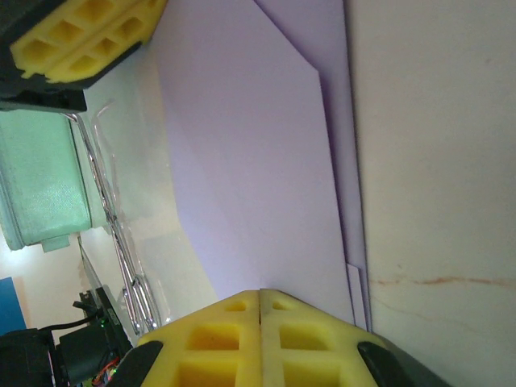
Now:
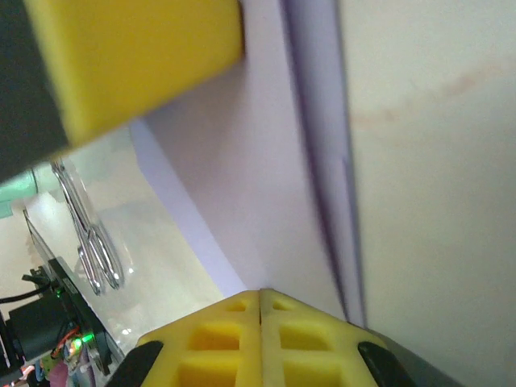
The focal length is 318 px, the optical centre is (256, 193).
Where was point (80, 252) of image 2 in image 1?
[124, 292]
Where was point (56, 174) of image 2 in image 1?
[109, 223]
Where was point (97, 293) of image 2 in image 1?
[137, 333]
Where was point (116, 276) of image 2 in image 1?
[154, 325]
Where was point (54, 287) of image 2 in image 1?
[99, 316]
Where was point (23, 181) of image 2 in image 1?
[80, 218]
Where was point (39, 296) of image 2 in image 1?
[87, 324]
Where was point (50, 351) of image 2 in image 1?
[91, 379]
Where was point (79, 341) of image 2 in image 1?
hidden
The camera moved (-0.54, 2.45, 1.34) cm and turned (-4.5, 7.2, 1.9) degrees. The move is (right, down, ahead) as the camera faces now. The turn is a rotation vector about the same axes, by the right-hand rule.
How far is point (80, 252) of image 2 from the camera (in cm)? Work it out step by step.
In image 1: (124, 292)
Lens distortion: small
With the camera's turn undone = (124, 292) rotated by (4.5, -7.2, -1.9) degrees = (81, 276)
Parallax in y = 276 - 252 = 24 px
Pixels from centre = 276 - 193 = 83 px
Depth = (focal length × move down - pixels from centre × move ahead) / parallax = (318 × 2.45 - 83 × 1.34) / 24 = (779.1 - 111.22) / 24 = 667.88 / 24 = 27.8 cm
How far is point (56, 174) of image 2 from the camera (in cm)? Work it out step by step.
In image 1: (109, 223)
Lens distortion: small
With the camera's turn undone = (109, 223) rotated by (4.5, -7.2, -1.9) degrees = (59, 205)
Parallax in y = 205 - 174 = 31 px
Pixels from centre = 205 - 193 = 12 px
Depth = (focal length × move down - pixels from centre × move ahead) / parallax = (318 × 2.45 - 12 × 1.34) / 31 = (779.1 - 16.08) / 31 = 763.02 / 31 = 24.6 cm
